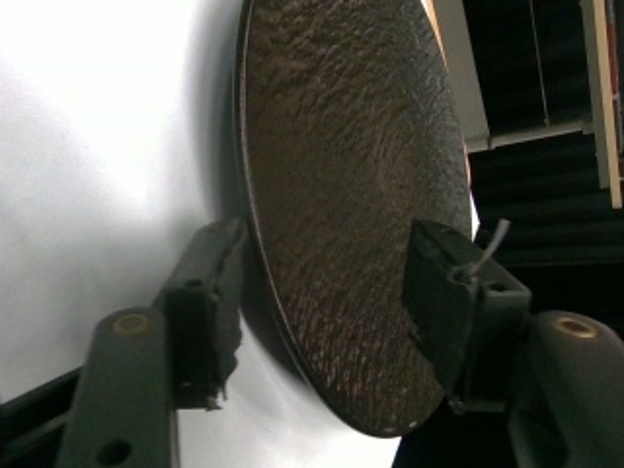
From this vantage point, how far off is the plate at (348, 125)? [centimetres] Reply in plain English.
The plate at (348, 125) has a depth from the camera of 17.9 centimetres.
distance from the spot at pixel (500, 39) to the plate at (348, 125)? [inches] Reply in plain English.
The estimated distance from the plate at (348, 125) to the spot at pixel (500, 39) is 66.4 inches.
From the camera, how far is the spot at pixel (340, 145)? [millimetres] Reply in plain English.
From the lens, the spot at pixel (340, 145) is about 173 millimetres away.
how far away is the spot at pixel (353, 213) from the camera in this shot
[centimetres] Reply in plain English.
From the viewpoint of this photo, the spot at pixel (353, 213) is 17.7 centimetres away.
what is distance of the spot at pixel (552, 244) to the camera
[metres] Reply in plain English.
The estimated depth of the spot at pixel (552, 244) from the camera is 1.910 metres.
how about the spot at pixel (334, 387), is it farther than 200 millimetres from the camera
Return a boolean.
false
